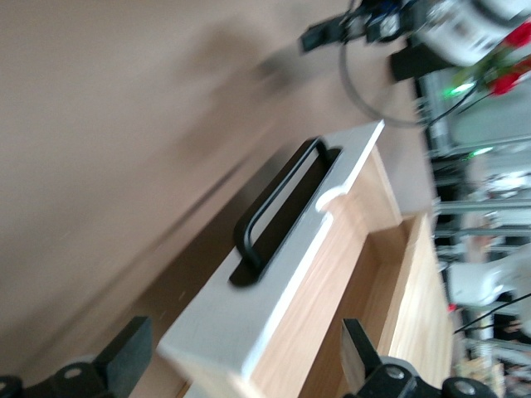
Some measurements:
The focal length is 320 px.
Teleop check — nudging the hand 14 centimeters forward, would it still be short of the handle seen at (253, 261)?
No.

